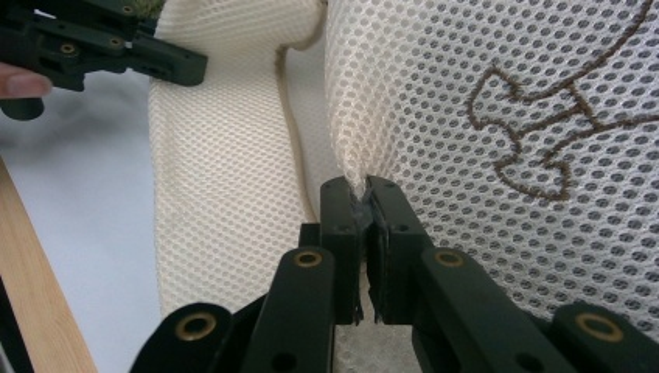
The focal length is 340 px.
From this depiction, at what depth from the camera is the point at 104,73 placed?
0.930 feet

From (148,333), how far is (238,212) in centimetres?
8.8

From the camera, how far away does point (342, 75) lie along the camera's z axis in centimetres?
13.4

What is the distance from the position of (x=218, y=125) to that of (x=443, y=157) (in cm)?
12.8

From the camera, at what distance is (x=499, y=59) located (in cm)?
13.6

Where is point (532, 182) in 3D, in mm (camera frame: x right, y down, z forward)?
(72, -1, 119)

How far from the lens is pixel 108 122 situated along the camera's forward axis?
0.850 feet

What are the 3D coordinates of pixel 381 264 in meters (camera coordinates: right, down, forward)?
(0.012, 0.019, 0.080)

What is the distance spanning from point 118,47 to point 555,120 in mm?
212

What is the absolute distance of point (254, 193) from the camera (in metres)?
0.179

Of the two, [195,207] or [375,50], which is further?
[195,207]

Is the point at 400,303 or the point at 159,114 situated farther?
the point at 159,114

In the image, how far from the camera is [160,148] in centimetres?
19.0

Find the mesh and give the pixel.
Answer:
[481,78]

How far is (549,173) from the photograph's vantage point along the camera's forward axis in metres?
0.116

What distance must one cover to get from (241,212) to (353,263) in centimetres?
10.8

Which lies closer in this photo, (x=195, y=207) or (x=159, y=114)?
(x=195, y=207)

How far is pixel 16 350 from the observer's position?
7.72 inches
